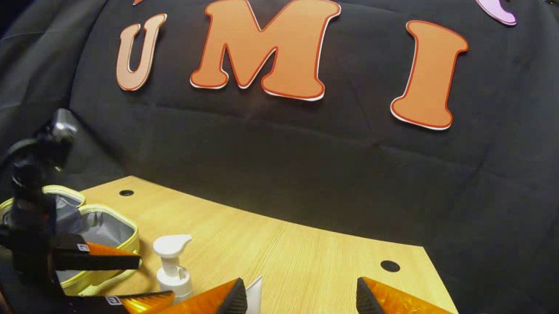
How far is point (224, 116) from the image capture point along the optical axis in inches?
22.98

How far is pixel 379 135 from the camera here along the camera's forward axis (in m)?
0.496

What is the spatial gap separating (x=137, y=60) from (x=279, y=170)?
2.063 feet

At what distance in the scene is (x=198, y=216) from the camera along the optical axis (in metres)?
0.605

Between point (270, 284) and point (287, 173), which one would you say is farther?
point (287, 173)

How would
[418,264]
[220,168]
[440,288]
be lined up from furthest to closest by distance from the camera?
[220,168] > [418,264] > [440,288]

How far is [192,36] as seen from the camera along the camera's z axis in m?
0.541

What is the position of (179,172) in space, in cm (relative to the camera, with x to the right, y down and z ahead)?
(-31.3, 4.8, 69.0)

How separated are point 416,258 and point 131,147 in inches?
38.77

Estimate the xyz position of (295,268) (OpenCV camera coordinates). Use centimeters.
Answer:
(3.1, 26.4, 44.4)

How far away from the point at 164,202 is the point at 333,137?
52.9 cm

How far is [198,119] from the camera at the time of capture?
1.998 ft

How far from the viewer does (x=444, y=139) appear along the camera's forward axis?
1.473 feet

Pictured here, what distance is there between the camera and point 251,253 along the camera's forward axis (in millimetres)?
478

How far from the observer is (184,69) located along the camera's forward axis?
0.574 m

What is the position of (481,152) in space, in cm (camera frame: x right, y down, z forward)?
(49.1, -2.9, 42.2)

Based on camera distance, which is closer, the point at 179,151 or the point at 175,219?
the point at 175,219

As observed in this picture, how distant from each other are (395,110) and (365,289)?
459 millimetres

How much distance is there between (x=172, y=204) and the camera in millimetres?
642

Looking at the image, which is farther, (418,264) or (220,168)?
(220,168)

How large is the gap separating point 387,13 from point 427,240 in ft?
2.247

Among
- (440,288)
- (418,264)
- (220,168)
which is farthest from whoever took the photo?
(220,168)

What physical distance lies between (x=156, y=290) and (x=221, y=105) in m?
0.491
